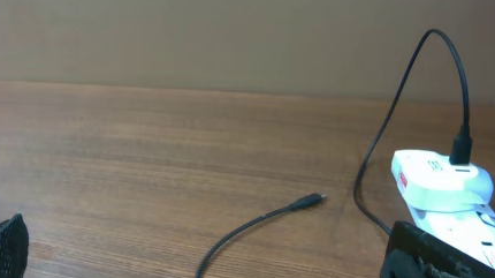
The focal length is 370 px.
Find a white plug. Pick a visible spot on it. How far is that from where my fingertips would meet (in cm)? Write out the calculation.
Where the fingertips would meet: pixel (206, 239), depth ≈ 9.5 cm
White plug: pixel (442, 187), depth ≈ 31.2 cm
Ahead = object depth - fingertip depth = 31.2 - 9.5 = 21.7 cm
Right of the fingertips ≈ 19.9 cm
Down from the fingertips ≈ 3.7 cm
Total distance = √(ahead² + right² + down²) = √(21.7² + 19.9² + 3.7²) = 29.7 cm
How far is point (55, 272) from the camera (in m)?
0.316
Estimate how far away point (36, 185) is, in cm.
42.9
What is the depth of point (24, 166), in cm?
46.6
